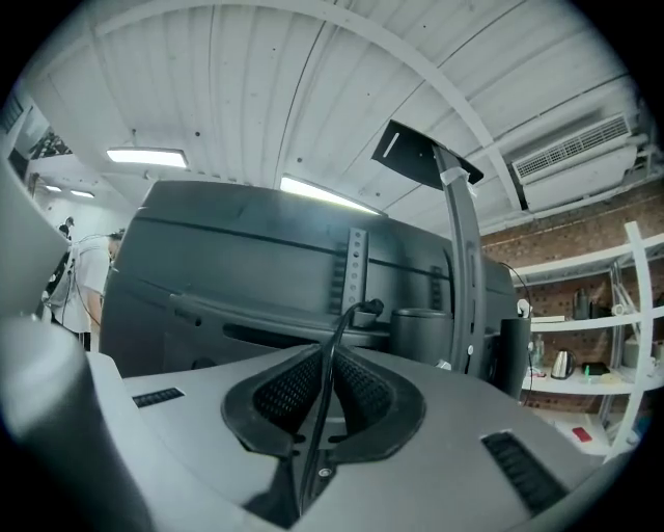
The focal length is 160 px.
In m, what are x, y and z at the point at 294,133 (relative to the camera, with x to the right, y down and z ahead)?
(-0.323, -1.239, 1.169)

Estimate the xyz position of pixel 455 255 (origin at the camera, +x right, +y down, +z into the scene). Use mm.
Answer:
(166, -17, 174)

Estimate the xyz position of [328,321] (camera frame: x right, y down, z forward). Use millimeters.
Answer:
(-1, 48, 136)

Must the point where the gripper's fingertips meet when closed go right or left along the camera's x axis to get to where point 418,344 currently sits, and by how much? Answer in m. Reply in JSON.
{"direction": "right", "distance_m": 0.070}

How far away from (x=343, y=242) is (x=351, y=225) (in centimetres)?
4.2

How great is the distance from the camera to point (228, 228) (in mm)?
227

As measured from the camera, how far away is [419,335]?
3.86 inches

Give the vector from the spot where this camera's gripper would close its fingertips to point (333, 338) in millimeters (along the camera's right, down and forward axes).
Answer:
(11, 9, 25)

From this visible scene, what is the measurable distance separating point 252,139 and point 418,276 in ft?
6.100

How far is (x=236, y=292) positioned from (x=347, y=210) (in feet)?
0.795

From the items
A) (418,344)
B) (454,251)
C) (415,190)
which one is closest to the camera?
(418,344)

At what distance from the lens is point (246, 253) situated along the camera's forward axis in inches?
8.73

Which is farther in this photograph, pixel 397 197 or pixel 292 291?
pixel 397 197

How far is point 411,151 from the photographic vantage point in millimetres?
269

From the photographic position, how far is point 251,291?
207 millimetres

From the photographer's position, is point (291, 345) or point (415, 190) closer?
point (291, 345)

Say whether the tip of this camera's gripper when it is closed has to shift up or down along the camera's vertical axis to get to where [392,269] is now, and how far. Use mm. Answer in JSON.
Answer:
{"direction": "up", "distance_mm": 50}

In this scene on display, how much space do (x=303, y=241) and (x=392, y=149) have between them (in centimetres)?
28.3

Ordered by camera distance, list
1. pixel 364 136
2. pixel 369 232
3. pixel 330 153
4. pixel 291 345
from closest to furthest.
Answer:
pixel 291 345, pixel 369 232, pixel 364 136, pixel 330 153

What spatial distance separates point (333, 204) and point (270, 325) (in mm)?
254

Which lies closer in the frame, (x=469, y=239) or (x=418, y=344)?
(x=418, y=344)

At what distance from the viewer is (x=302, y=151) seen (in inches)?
53.70

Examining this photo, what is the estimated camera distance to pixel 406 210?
2043 millimetres

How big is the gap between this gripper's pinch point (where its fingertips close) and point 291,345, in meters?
0.030

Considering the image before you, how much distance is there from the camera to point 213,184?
26.7 cm

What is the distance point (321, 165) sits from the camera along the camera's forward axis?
153.7cm

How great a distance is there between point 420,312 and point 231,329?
0.489 ft
